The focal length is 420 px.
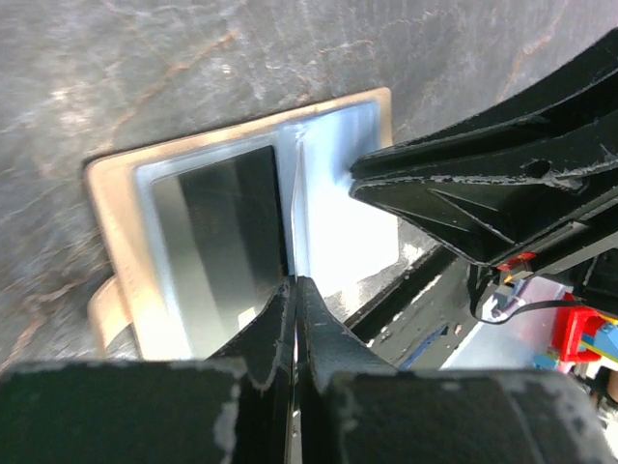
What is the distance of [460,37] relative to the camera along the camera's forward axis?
0.861 ft

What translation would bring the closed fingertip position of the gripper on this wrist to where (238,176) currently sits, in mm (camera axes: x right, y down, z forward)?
(-23, -41, 17)

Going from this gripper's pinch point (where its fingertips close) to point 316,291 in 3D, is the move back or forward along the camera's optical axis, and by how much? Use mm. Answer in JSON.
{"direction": "back", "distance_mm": 19}

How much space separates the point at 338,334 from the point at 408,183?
0.114 m

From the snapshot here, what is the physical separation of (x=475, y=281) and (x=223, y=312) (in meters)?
0.289

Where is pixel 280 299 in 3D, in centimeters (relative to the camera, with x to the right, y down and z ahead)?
(-0.8, 1.9, 12.0)

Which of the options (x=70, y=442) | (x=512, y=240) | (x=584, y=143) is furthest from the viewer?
(x=512, y=240)

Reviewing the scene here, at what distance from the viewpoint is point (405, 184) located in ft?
0.629

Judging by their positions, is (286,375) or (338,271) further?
(338,271)

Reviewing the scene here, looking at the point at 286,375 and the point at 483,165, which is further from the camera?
the point at 483,165

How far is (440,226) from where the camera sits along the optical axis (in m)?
0.214

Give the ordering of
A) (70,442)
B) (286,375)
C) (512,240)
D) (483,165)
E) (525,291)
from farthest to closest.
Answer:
(525,291), (512,240), (483,165), (286,375), (70,442)

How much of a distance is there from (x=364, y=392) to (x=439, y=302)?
34.7cm

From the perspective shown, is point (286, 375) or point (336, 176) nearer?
point (286, 375)

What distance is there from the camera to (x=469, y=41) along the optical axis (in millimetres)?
273

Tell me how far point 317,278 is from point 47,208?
13.5 cm

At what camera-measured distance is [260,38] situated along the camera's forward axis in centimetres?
16.1

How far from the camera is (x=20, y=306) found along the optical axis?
5.03 inches

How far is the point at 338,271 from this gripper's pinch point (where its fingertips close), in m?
0.092

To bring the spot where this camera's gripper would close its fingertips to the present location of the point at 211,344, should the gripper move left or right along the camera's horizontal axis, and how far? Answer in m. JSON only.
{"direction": "left", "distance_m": 0.037}

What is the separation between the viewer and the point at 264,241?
18.4cm

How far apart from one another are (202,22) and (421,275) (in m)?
0.252

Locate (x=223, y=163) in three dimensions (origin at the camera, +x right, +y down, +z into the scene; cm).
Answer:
(-3.3, -2.6, 15.9)

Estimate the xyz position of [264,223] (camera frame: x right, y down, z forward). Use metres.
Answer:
(-0.020, -0.004, 0.182)

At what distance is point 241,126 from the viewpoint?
16.3 cm

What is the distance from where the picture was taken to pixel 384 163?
0.203 meters

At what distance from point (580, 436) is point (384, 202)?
0.585 ft
